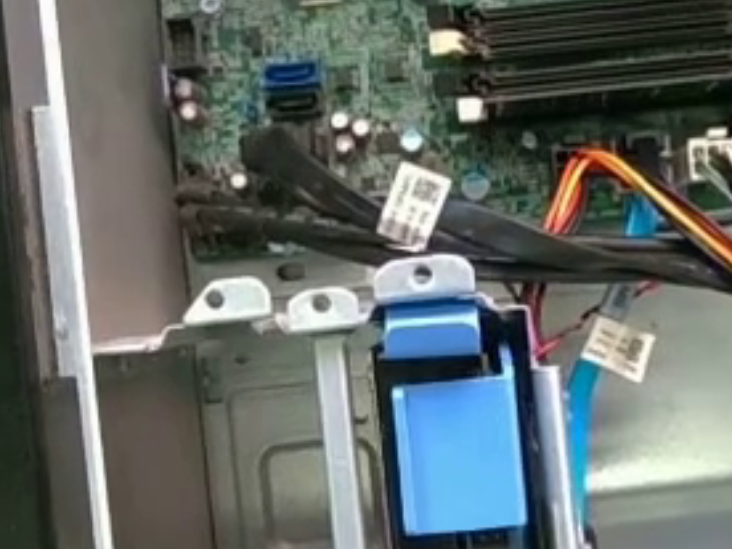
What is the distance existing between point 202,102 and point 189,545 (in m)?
0.132

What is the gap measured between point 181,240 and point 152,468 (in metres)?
0.077

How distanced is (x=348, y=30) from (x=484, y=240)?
4.05 inches

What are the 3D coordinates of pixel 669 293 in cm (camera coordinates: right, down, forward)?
(9.9, 0.6, 33.3)

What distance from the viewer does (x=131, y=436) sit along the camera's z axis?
26.9 cm

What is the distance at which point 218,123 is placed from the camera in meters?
0.328

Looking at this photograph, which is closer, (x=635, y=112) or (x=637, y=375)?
(x=637, y=375)

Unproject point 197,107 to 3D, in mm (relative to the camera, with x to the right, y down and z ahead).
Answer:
(-50, -51, 325)

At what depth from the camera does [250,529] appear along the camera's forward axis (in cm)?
33.9

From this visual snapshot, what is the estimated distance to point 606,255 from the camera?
0.856 ft

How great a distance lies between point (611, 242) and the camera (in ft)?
0.871

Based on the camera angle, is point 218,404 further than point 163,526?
Yes

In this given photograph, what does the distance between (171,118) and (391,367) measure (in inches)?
6.68

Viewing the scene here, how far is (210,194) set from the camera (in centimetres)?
29.9

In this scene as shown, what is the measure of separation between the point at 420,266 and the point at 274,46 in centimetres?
16.4

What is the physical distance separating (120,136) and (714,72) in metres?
0.169

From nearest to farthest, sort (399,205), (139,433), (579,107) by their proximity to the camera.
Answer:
1. (399,205)
2. (139,433)
3. (579,107)

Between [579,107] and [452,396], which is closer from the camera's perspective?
[452,396]

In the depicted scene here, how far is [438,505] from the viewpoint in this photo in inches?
7.11

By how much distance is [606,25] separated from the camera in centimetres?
30.9

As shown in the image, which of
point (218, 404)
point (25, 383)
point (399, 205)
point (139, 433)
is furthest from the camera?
point (218, 404)

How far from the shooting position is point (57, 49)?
0.178 meters

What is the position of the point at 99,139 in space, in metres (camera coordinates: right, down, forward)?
(-0.062, -0.032, 0.255)
